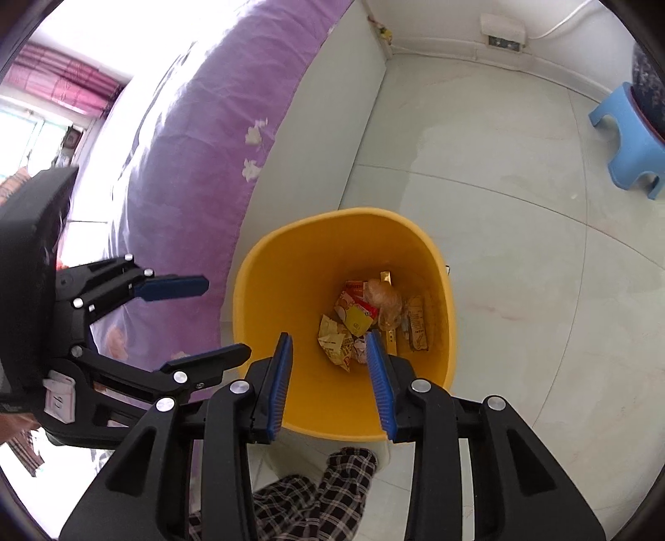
Q: What's the camera's distance to the surface at 301,213?
A: about 0.522 metres
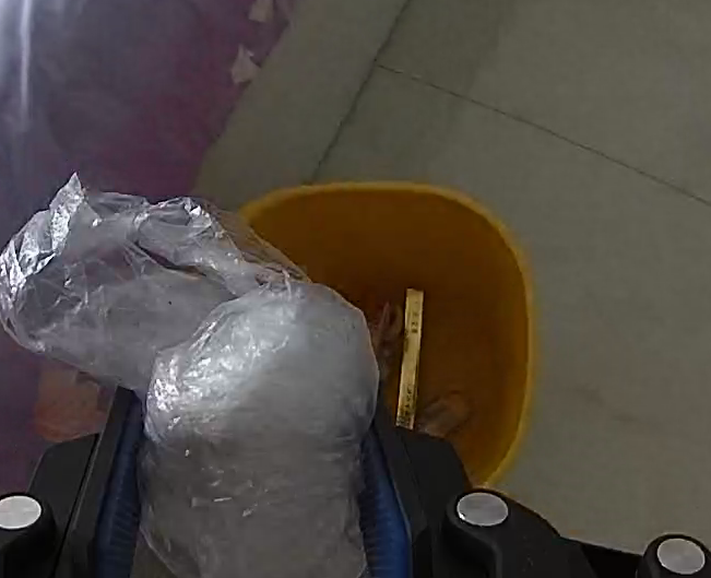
Q: What's the camera's distance to the surface at 520,472?
A: about 0.725 metres
